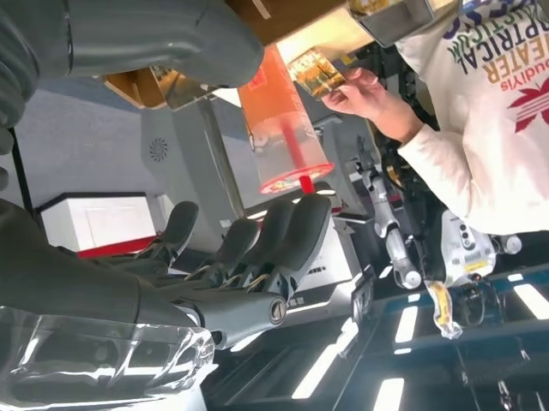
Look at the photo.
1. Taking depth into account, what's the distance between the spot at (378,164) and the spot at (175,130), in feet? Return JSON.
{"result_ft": 3.7}
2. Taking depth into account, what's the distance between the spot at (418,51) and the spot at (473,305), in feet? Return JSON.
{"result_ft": 5.0}
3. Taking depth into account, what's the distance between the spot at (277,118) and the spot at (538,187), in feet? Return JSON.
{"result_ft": 1.9}
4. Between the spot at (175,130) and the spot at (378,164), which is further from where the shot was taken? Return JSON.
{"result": "spot at (378,164)"}
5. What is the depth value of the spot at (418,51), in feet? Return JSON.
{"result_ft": 2.8}
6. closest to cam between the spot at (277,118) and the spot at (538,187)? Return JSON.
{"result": "spot at (277,118)"}
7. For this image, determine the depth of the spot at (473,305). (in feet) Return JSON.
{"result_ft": 6.3}
